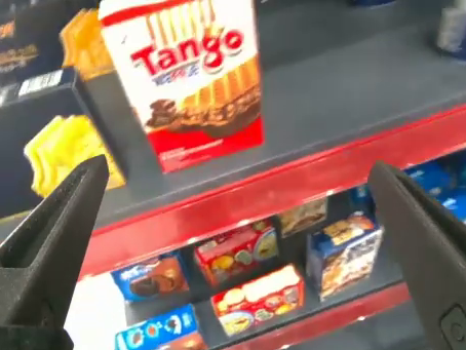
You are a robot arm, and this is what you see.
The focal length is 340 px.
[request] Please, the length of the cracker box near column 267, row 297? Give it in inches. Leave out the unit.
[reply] 5.9
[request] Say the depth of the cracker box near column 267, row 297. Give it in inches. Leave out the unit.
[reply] 21.2
